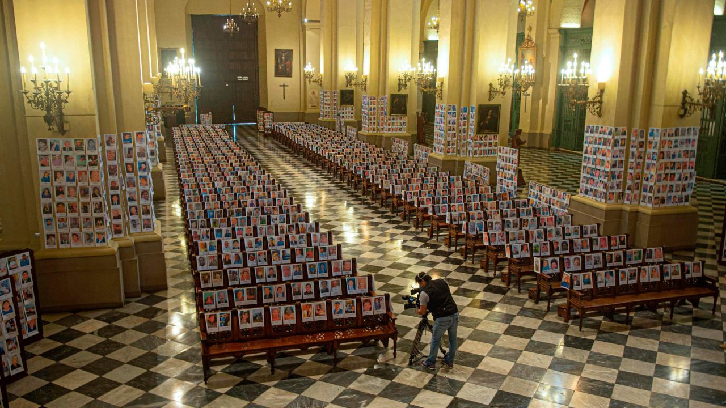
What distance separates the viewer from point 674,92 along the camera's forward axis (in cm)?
1240

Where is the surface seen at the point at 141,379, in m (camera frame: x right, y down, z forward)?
(-2.99, 2.38, 7.62)

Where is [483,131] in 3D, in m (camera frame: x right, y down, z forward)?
(4.16, -2.52, 19.45)

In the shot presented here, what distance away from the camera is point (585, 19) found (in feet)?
92.7

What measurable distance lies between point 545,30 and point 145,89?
20905mm

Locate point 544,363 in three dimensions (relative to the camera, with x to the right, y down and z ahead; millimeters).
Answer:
(2611, 2293, 8094)

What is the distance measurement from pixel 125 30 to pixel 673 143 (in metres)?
11.6

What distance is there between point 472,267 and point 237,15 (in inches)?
1301

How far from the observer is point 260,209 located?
12477 millimetres

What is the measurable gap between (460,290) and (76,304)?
6902mm

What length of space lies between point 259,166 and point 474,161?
7322 millimetres

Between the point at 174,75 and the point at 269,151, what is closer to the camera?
the point at 174,75

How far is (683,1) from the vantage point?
39.5ft

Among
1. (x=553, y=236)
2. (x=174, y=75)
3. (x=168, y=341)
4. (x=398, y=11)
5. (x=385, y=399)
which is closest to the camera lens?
(x=385, y=399)

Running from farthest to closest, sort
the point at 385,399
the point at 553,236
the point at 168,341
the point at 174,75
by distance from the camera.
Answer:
the point at 174,75, the point at 553,236, the point at 168,341, the point at 385,399

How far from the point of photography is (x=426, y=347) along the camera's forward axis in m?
8.57

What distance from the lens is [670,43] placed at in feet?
40.0

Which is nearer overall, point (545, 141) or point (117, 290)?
point (117, 290)

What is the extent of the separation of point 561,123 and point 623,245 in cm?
1962

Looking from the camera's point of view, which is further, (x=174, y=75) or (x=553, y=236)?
(x=174, y=75)

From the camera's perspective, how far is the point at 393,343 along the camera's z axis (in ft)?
27.9

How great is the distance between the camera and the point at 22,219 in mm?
9594

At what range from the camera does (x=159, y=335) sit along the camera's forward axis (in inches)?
350
